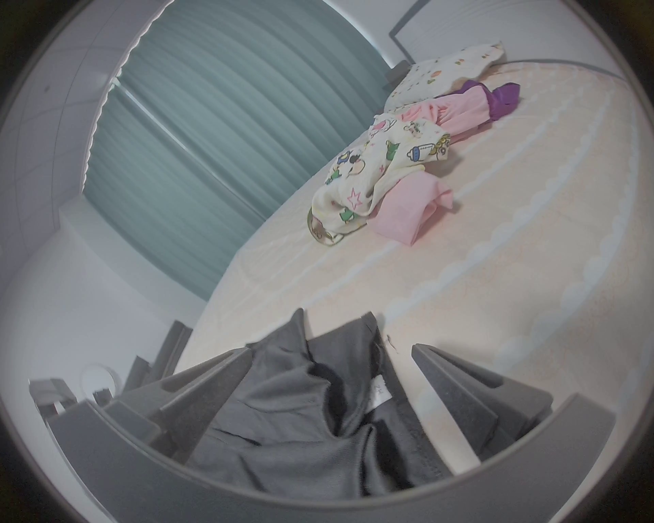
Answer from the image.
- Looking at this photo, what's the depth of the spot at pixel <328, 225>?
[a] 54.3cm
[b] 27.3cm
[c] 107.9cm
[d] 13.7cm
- [b] 27.3cm
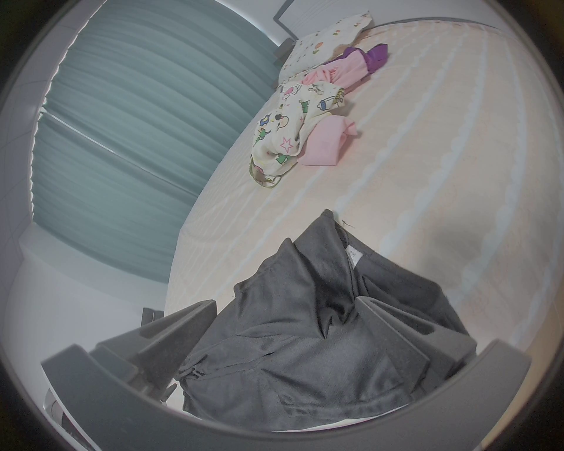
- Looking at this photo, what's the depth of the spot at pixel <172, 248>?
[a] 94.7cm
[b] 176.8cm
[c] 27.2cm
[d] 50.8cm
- [b] 176.8cm
